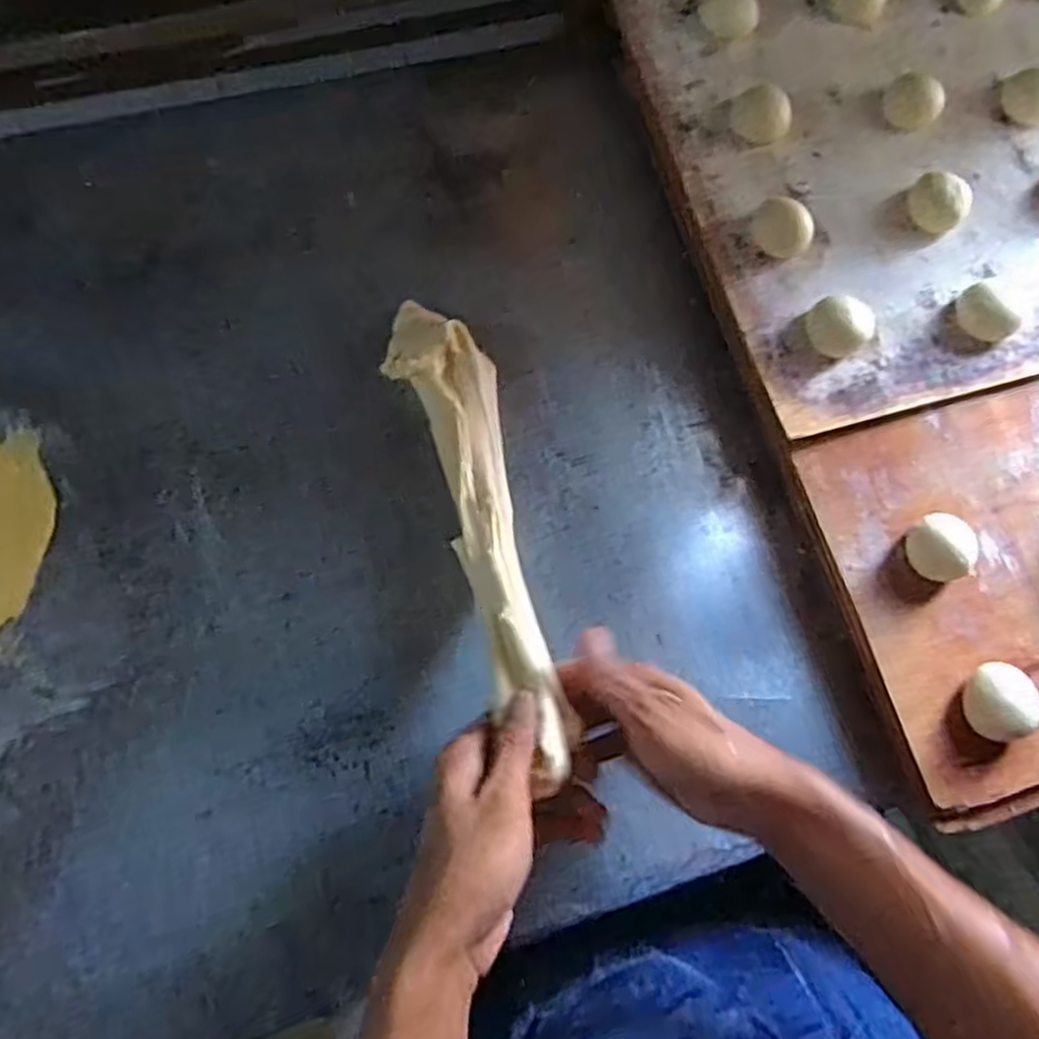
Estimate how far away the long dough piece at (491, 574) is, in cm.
47.9
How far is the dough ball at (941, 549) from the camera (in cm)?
49.3
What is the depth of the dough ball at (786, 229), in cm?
54.3
